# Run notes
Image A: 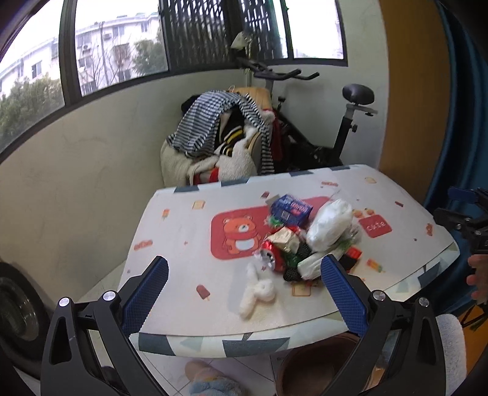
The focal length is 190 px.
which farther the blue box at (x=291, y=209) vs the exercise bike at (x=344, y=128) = the exercise bike
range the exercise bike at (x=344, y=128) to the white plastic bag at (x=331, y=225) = 93.2 centimeters
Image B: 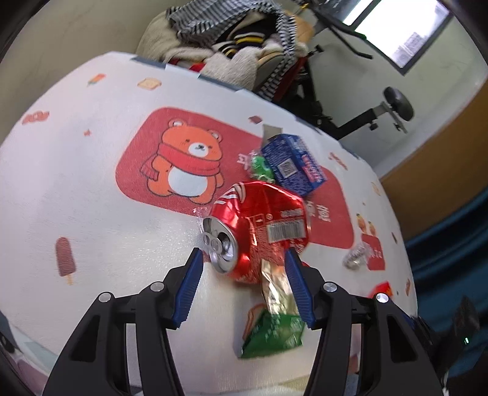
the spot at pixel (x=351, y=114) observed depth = 96.7 centimeters
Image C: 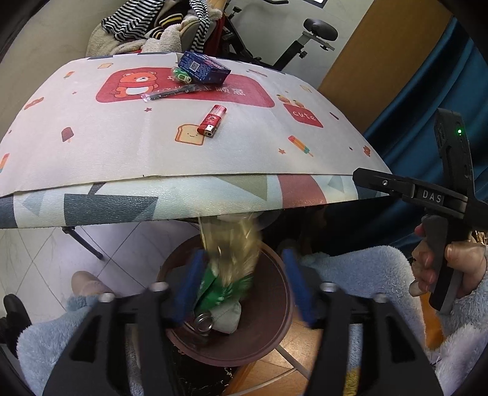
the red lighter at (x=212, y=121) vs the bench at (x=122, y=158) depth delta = 6.8 centimeters
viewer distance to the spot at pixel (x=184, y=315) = 6.7 centimeters
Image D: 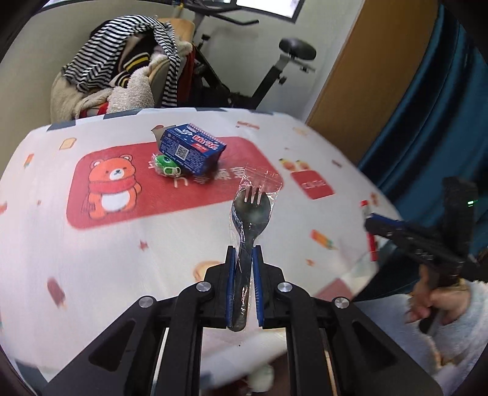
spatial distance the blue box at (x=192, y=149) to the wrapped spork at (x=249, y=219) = 16.9 centimeters
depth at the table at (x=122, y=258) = 17.7 centimeters
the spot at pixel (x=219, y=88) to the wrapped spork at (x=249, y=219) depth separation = 66.3 centimeters
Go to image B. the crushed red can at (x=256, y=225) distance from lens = 15.9 centimeters
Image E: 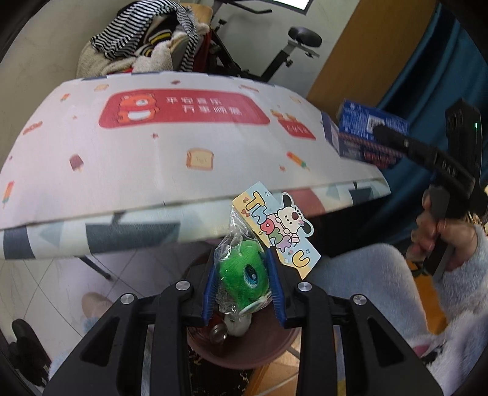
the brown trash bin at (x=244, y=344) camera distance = 37.4 centimeters
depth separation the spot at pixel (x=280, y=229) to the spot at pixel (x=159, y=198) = 7.1 centimeters
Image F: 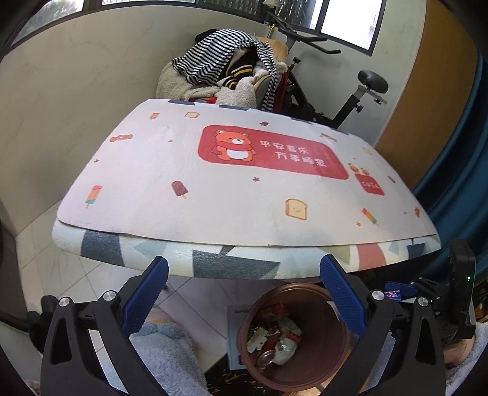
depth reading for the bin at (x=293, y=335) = 43.5 centimeters
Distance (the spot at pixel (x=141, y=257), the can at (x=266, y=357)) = 40.9 centimeters
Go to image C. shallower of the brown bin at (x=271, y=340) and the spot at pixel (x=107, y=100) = the spot at pixel (x=107, y=100)
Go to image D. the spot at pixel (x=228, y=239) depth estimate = 23.8 centimeters
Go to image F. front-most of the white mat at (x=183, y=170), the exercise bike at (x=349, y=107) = the white mat
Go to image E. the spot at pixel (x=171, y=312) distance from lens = 5.9 centimeters
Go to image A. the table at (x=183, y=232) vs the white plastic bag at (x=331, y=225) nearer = the white plastic bag
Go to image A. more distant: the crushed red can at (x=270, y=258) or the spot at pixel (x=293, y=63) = the spot at pixel (x=293, y=63)
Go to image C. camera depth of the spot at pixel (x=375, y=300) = 6.1 centimeters
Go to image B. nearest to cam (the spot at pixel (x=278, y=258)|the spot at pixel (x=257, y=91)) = the spot at pixel (x=278, y=258)
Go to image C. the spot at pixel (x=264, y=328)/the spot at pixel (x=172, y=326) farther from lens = the spot at pixel (x=264, y=328)
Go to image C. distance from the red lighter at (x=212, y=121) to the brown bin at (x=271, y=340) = 38.9 centimeters
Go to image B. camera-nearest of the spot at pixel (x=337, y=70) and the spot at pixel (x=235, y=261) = the spot at pixel (x=235, y=261)
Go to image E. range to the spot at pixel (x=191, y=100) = 37.4 centimeters
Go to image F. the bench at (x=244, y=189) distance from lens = 32.6 centimeters
